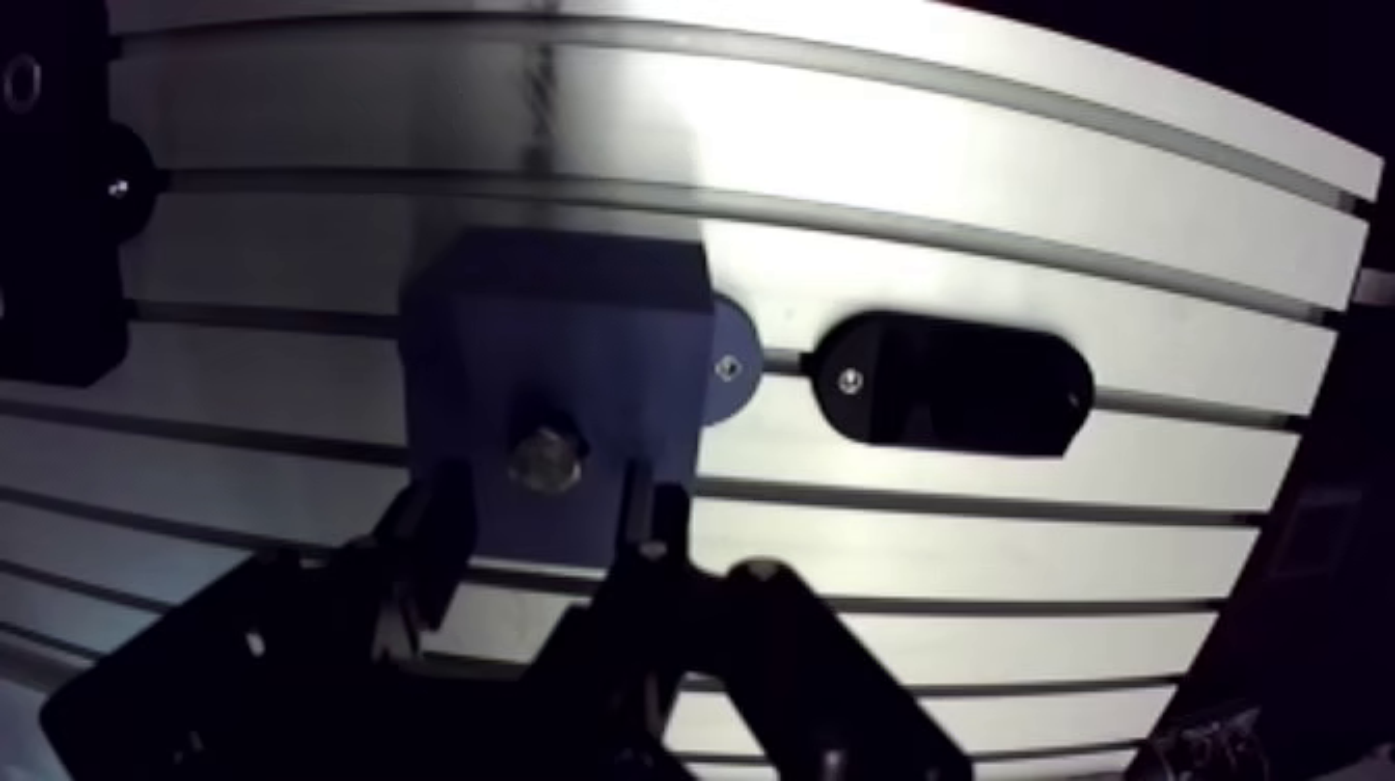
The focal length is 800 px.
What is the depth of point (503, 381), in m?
0.188
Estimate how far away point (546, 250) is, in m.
0.217
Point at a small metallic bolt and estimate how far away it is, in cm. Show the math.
Pixel: (544, 462)
Edge pixels: (511, 460), (580, 460)
Span in pixels = 580 - 511 = 69 px
Physical span: about 1.6 cm
Distance from the camera = focal length * physical span / span in pixels = 800 * 1.6 / 69 = 18.6 cm
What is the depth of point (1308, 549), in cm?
155.9
